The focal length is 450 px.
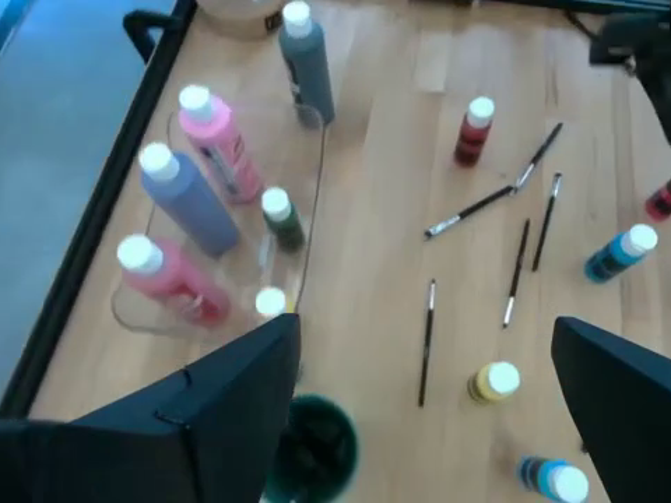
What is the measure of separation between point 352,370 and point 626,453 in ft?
1.391

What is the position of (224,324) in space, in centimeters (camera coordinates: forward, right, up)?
(51.7, -12.2, -8.2)

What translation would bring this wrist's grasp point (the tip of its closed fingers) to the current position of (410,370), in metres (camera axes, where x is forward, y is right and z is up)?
(0.373, 0.059, -0.109)

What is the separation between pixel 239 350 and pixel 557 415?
0.468 meters

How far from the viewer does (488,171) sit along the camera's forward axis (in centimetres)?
56.4

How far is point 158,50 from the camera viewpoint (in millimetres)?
652

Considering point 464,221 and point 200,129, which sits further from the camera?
point 464,221

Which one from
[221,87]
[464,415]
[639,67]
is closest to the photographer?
[639,67]

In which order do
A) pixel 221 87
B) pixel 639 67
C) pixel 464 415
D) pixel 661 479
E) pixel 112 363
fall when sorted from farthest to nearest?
pixel 221 87
pixel 112 363
pixel 464 415
pixel 639 67
pixel 661 479

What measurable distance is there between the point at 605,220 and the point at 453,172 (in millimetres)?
198

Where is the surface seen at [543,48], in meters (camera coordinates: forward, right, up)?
(0.634, 0.304, 0.298)

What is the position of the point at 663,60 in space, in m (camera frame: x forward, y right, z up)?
(0.343, 0.269, 0.157)

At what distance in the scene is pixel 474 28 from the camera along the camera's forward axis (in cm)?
65.5

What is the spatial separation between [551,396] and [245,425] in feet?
1.537

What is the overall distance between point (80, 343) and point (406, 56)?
550mm

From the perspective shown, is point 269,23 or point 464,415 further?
point 269,23

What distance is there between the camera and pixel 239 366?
78 mm

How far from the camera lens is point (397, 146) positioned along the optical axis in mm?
588

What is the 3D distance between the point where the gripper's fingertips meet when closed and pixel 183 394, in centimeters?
5.9

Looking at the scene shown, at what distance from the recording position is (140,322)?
0.526m

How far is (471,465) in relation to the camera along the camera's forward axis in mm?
440

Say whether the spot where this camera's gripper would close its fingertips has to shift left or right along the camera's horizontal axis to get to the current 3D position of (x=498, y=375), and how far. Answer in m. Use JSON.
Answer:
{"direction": "right", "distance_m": 0.119}

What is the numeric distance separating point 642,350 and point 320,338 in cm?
43.6

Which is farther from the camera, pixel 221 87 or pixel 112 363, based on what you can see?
pixel 221 87

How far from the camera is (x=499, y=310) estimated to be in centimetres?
49.6

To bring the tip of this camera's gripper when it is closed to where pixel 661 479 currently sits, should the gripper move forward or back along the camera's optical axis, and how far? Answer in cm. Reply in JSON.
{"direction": "back", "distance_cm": 4.3}

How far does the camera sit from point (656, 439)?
66mm
